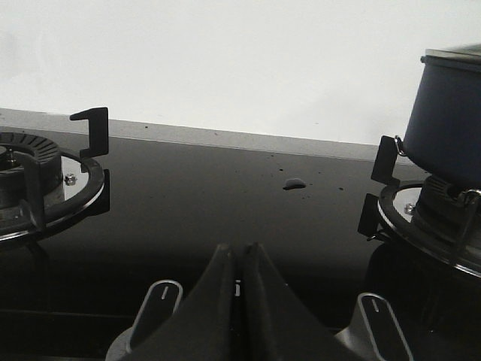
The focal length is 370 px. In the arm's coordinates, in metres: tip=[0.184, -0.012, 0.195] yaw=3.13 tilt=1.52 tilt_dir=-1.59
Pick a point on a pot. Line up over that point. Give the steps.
Pot: at (447, 121)
Where the gripper would land: below the image
Gap right in the image: about 0.156 m
Gap up in the image: about 0.171 m
Image right, in the arm's axes = (cos(yaw), sin(yaw)) = (cos(3.13), sin(3.13)) = (-1.000, 0.012)
Image up, in the arm's axes = (-sin(yaw), cos(yaw)) = (-0.012, -1.000)
Move = gap right * image right + gap up * image up = 0.156 * (-1.000, 0.012) + 0.171 * (-0.012, -1.000) = (-0.158, -0.169) m
Target = tip + move = (0.184, -0.012) + (-0.158, -0.169) = (0.026, -0.181) m
Length of the move = sqrt((-0.158)^2 + (-0.169)^2) = 0.231 m
Lined up before the move (within 0.02 m)? 0.231 >= 0.02, so no
